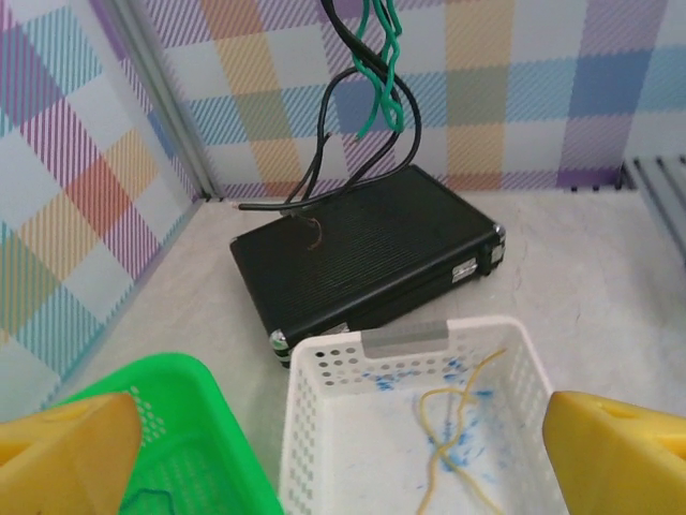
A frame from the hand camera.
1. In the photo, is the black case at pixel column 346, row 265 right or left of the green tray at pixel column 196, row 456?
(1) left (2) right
2
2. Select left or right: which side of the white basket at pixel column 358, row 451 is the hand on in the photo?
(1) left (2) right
1
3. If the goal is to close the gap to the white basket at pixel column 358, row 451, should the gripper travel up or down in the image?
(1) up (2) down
2
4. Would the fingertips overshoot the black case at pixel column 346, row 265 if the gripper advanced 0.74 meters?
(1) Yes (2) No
1
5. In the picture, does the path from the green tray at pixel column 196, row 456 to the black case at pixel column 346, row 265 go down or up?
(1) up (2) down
1
